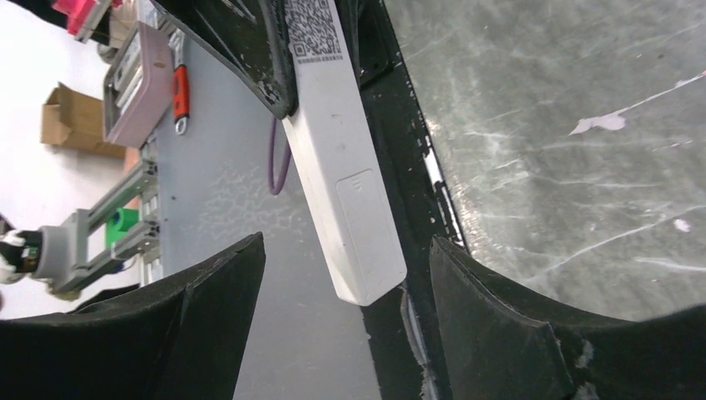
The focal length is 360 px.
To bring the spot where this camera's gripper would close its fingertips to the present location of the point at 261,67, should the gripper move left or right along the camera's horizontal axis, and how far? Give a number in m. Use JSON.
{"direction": "left", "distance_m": 0.034}

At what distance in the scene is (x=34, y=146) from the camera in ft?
6.834

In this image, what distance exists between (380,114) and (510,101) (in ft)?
0.422

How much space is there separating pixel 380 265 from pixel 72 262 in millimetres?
816

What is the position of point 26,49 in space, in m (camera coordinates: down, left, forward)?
(-0.921, 2.066, 2.220)

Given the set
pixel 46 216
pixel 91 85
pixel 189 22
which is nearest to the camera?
pixel 189 22

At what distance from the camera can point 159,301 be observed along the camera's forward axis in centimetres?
8.0

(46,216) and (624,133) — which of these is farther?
(46,216)

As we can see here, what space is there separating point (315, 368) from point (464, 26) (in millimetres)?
364

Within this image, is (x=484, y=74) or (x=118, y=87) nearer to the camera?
(x=484, y=74)

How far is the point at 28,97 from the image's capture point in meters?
2.148

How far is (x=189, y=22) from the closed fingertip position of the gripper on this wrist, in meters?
0.114

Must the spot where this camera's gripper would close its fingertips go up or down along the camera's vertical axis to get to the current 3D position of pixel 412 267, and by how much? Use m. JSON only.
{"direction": "down", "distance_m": 0.043}

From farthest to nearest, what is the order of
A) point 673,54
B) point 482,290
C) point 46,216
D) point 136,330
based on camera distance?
point 46,216 → point 673,54 → point 482,290 → point 136,330

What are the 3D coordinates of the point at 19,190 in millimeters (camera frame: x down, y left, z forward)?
(-43, 1870, 1967)

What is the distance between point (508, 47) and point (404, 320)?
0.251 m

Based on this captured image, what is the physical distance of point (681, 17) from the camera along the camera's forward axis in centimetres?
23.8

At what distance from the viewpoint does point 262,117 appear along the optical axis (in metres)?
0.491

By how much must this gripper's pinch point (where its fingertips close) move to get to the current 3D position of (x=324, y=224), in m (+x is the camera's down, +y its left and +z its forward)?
(-0.007, 0.010, 0.017)

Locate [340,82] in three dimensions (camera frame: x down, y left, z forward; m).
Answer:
(-0.052, 0.008, 0.164)

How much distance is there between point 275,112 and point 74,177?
2.634 m

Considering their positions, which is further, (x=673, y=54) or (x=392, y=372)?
(x=392, y=372)

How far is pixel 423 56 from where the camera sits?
356 millimetres

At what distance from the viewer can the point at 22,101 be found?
2.120 metres

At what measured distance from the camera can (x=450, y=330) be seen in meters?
0.113

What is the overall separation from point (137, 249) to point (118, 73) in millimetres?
370

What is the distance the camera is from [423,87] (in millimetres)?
350
